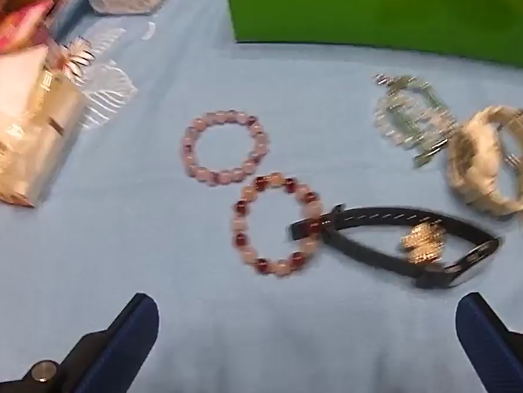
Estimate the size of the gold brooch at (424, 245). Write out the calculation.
True size ≈ 2.1 cm
Edges: (420, 223), (427, 262)
Size in pixels = sqrt((427 - 420)^2 + (262 - 223)^2) = 40 px
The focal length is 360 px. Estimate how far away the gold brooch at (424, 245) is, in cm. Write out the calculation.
Distance from the camera = focal length * true size / size in pixels = 360 * 2.1 / 40 = 18.9 cm
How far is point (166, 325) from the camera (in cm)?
17.2
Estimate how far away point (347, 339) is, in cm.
16.9
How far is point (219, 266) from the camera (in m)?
0.188
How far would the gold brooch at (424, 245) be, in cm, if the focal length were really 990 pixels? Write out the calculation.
Distance from the camera = focal length * true size / size in pixels = 990 * 2.1 / 40 = 52.0 cm
